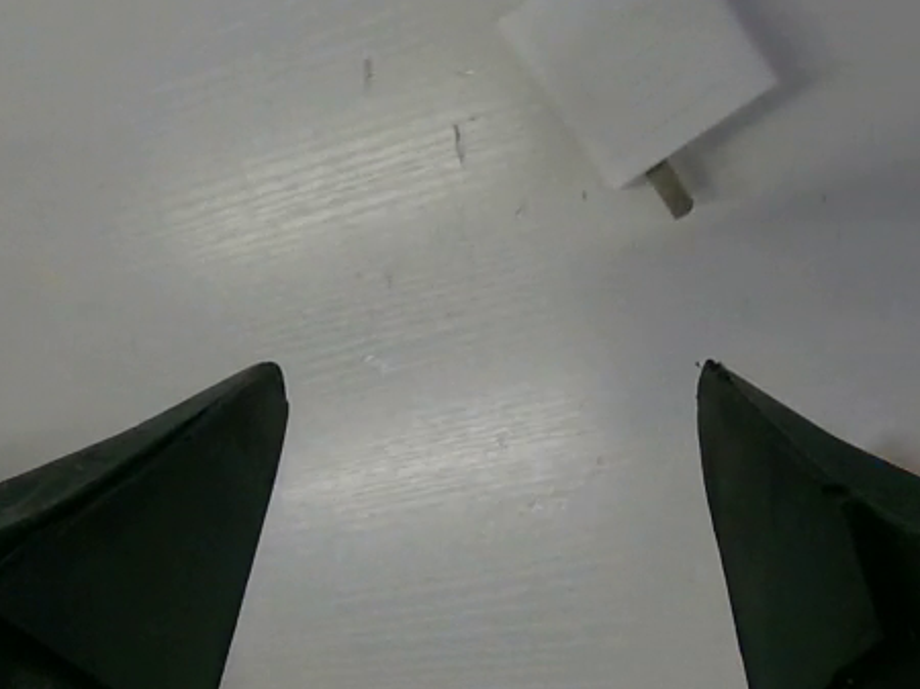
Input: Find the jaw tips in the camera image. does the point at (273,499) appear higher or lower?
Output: Lower.
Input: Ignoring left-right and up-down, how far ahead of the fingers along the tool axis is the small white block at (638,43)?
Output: Roughly 0.094 m.
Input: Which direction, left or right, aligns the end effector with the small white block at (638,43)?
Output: Right.
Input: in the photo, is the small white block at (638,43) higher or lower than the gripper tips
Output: Higher.
